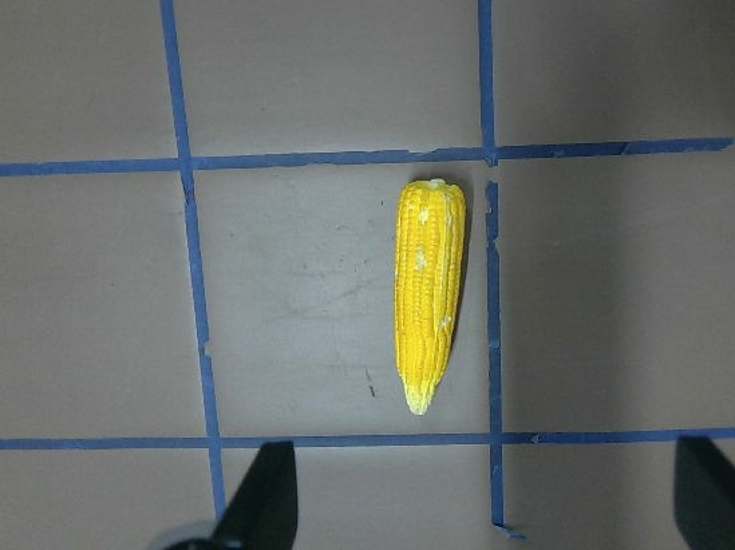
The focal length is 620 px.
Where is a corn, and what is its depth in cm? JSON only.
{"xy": [430, 222], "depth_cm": 43.7}
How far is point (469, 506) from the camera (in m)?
0.528
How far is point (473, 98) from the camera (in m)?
0.468
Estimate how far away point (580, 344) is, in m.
0.500
